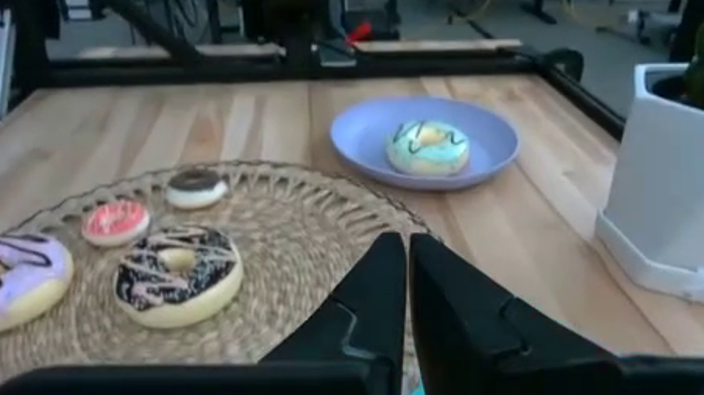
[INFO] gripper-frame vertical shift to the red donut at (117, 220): down: 0.118 meters
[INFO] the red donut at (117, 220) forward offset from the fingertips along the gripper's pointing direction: 0.261 meters
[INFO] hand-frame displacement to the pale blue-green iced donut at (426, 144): right: 0.047 meters, then down: 0.093 meters, then forward: 0.381 meters
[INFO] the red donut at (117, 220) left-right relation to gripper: left
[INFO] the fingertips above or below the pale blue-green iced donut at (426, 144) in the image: below
